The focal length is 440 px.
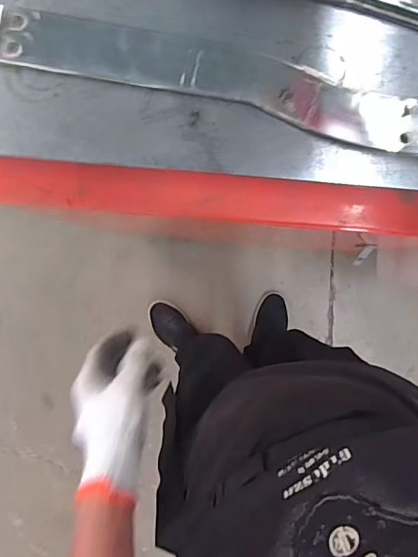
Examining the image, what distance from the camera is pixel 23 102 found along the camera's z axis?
453mm

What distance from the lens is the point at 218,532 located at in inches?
12.37

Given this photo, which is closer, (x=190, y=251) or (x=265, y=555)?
(x=265, y=555)

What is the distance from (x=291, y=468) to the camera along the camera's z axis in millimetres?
308

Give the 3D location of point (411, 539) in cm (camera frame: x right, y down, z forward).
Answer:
(10.1, 12.8, 22.6)

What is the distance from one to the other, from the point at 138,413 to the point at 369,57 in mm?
437

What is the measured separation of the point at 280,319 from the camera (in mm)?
1325

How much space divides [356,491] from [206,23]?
1.411ft

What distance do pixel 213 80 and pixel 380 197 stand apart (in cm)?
24.5

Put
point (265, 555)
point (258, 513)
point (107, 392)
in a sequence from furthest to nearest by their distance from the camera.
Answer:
1. point (107, 392)
2. point (258, 513)
3. point (265, 555)

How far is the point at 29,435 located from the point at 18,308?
0.360 meters

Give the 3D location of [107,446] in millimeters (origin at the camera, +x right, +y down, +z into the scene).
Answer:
(-91, 151, 438)

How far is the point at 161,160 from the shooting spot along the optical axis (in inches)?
17.90

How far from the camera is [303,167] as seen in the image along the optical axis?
1.506 ft

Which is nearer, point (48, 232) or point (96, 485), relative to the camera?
point (96, 485)

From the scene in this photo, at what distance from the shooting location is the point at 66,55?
1.463ft

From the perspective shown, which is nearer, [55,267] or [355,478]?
[355,478]

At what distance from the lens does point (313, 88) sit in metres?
0.430

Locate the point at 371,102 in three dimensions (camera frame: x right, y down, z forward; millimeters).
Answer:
(167, -181, 424)

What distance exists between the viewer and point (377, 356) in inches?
52.73

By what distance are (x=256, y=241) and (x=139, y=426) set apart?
36.11 inches

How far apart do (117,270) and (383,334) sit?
82.1cm

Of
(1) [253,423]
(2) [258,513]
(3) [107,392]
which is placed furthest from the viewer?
(3) [107,392]
